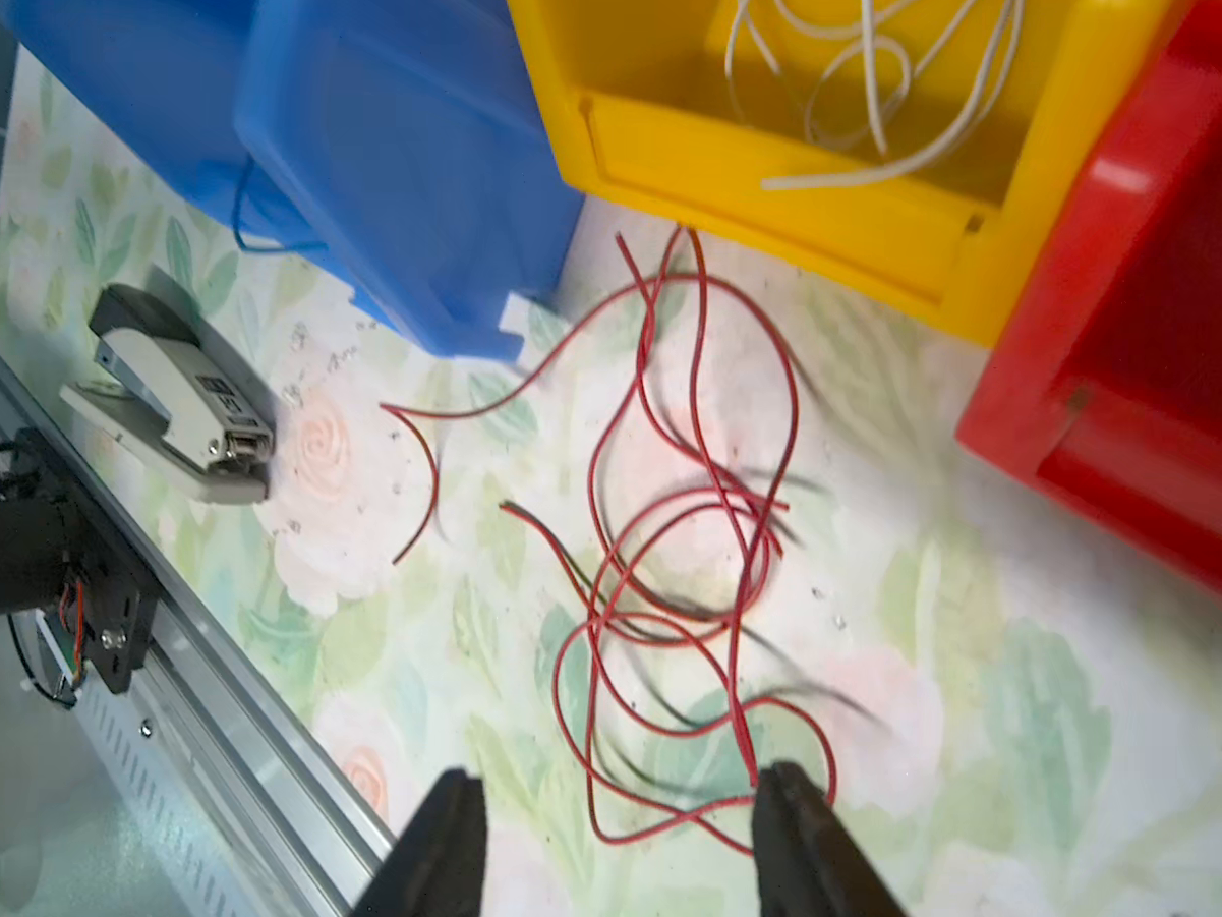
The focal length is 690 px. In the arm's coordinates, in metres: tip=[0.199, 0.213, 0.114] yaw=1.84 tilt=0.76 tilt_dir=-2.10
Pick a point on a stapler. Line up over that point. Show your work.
Stapler: pixel (180, 415)
Where the gripper would land: (820, 632)
Gap right in the image ≈ -0.278 m
Gap up in the image ≈ 0.056 m
Image right, in the arm's axes = (cos(yaw), sin(yaw)) = (cos(1.84), sin(1.84)) = (-0.266, 0.964)
Image up, in the arm's axes = (-sin(yaw), cos(yaw)) = (-0.964, -0.266)
Move = gap right × image right + gap up × image up = -0.278 × (-0.266, 0.964) + 0.056 × (-0.964, -0.266) = (0.020, -0.283) m
Goal = tip + move = (0.199, 0.213) + (0.020, -0.283) = (0.219, -0.070) m
Length of the move = √(0.020² + (-0.283)²) = 0.284 m
Already lined up (within 0.02 m)? 0.284 ≥ 0.02, so no
